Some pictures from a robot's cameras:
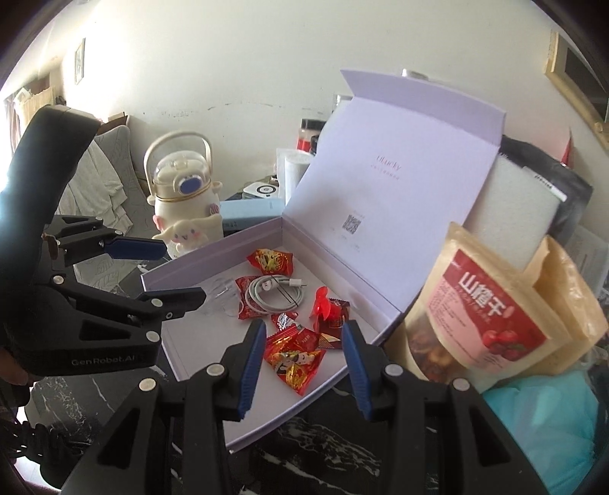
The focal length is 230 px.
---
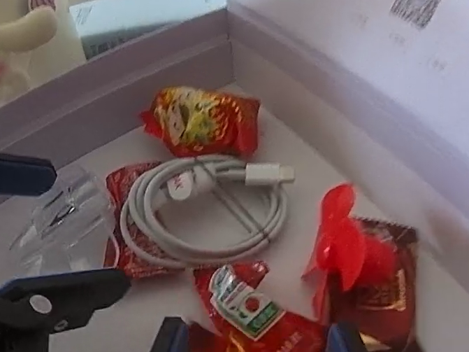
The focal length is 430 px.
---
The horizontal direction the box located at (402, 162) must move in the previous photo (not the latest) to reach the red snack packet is left.
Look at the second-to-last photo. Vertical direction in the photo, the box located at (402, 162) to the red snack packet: down.
